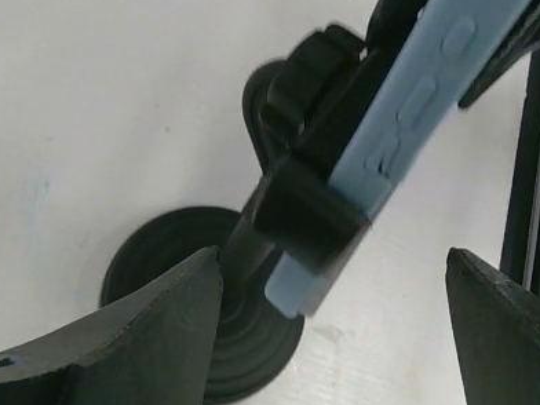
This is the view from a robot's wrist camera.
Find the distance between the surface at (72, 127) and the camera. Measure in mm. 327
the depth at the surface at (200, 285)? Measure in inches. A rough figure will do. 5
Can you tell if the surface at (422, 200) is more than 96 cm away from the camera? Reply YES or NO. NO
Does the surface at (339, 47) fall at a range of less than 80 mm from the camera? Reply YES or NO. NO
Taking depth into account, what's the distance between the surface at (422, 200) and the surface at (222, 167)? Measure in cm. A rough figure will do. 15
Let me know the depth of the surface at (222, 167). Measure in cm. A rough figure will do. 35
